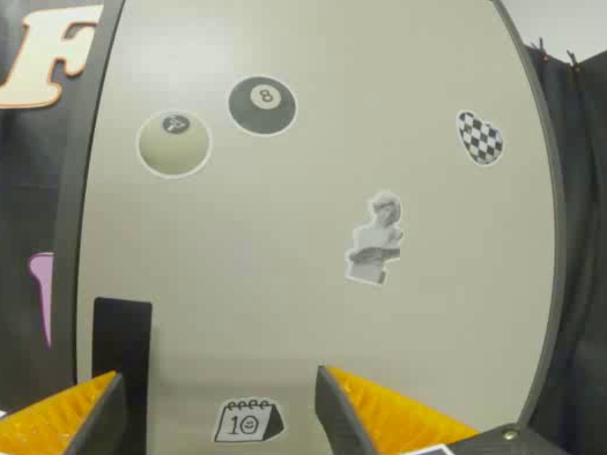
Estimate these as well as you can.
far object the surface at (535, 111) vs the surface at (257, 316): surface at (535, 111)
straight-line distance the surface at (517, 343) to the surface at (105, 149) (centimetres): 31.0
depth reading for the surface at (15, 274) (centimetres): 51.1
